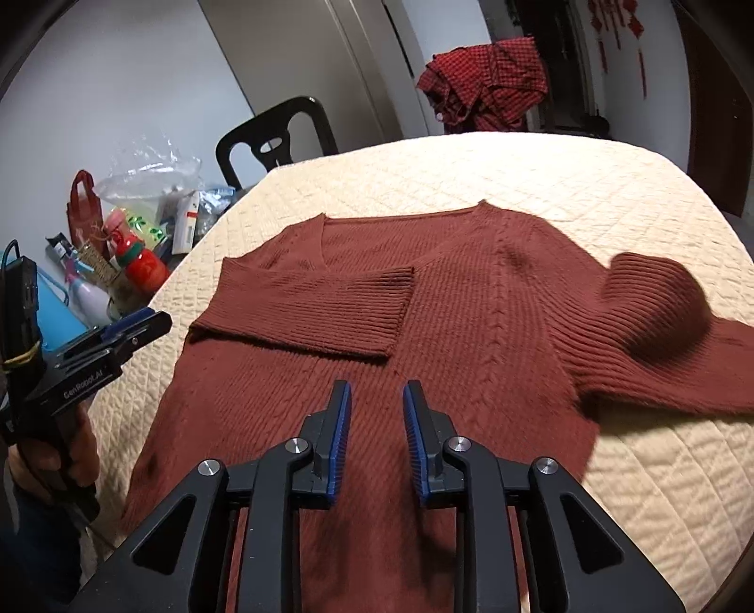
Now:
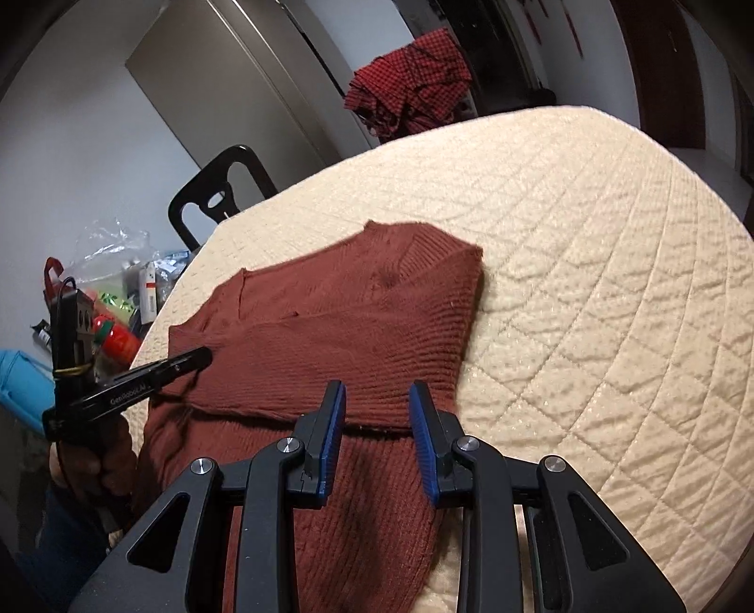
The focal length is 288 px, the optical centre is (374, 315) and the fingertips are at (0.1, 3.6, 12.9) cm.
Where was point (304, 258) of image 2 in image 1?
[405, 217]
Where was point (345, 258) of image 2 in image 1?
[459, 228]
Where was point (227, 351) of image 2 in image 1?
[306, 290]
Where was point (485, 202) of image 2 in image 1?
[585, 215]
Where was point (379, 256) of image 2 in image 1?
[503, 236]
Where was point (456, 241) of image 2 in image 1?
[573, 243]
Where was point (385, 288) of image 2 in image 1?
[513, 267]
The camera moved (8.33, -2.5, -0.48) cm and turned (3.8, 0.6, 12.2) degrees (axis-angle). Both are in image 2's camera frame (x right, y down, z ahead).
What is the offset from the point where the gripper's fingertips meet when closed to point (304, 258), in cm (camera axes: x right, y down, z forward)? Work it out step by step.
Same point in image 1: (405, 217)
Lens distortion: small
With the camera's turn undone = (405, 217) rotated by (-3.8, -0.6, -12.2) degrees = (382, 234)
Disparity in x = 382 - 304 = 78 px
Pixels from centre = 382 - 374 = 8 px
Depth = (focal length · move right - pixels from centre · move ahead) / disparity = (288 · 8.33 - 8 · (-0.48)) / 78 = (2399.04 - (-3.84)) / 78 = 2402.88 / 78 = 30.8 cm
Right of the camera ≈ -7.7 cm
Down from the camera ≈ -6.4 cm
Offset = (right, down, depth) - fingertips = (-7.7, -6.4, 30.8) - (0.1, 3.6, 12.9) = (-7.8, -10.0, 17.9) cm
If I closed now, would that point be between the fingertips? no
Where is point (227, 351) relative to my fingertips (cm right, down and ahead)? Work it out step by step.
Same point in image 1: (306, 290)
Lens distortion: too large to triangulate
Depth ≈ 23.9 cm
Right of the camera ≈ -13.5 cm
Down from the camera ≈ 3.2 cm
Offset = (right, down, depth) - fingertips = (-13.5, 3.2, 23.9) - (0.1, 3.6, 12.9) = (-13.6, -0.4, 11.0) cm
If I closed now, would that point be between the fingertips? no
